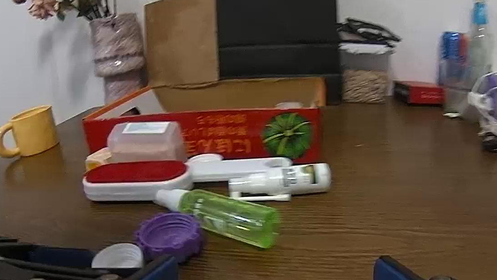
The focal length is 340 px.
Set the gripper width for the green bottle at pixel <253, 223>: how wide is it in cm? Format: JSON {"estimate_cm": 3.1}
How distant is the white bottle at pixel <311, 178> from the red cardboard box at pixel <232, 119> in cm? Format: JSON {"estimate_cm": 12.6}
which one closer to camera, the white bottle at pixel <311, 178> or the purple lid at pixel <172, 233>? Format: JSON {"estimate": "purple lid"}
